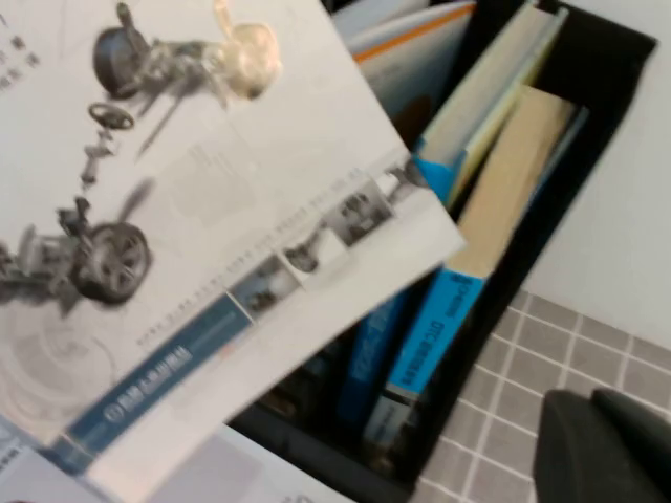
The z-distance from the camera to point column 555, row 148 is 14.3 inches.
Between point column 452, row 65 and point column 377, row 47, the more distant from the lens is point column 452, row 65.
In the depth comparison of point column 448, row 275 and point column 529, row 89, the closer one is point column 448, row 275.
